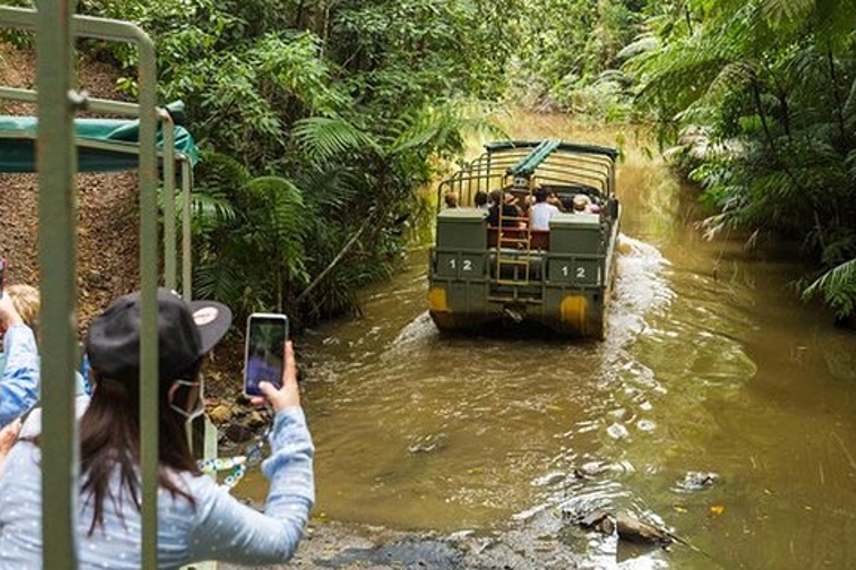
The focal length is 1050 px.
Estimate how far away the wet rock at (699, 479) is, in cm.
723.4
